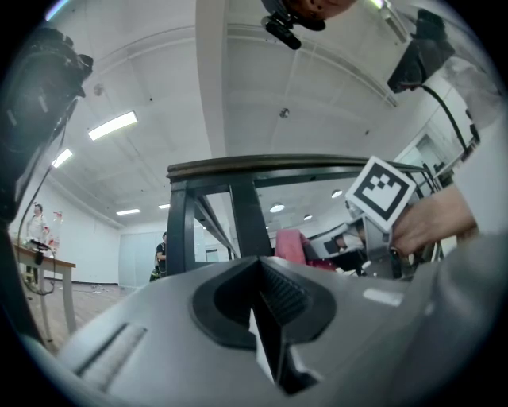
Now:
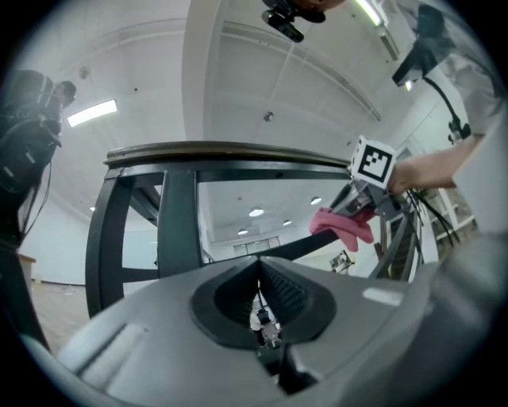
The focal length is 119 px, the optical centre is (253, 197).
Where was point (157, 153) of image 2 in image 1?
[216, 168]
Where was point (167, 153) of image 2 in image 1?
[224, 167]
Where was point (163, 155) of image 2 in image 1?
[222, 169]
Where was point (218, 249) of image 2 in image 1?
hidden
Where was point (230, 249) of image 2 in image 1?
hidden
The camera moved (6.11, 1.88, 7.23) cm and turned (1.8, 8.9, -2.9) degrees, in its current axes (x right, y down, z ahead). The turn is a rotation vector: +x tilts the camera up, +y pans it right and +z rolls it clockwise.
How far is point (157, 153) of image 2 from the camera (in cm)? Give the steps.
In image 1: (216, 168)
Lens distortion: too large to triangulate
Estimated depth ≈ 19.3 cm
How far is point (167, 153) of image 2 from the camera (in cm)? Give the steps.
In image 1: (224, 167)
Lens distortion: too large to triangulate
Estimated depth ≈ 20.0 cm
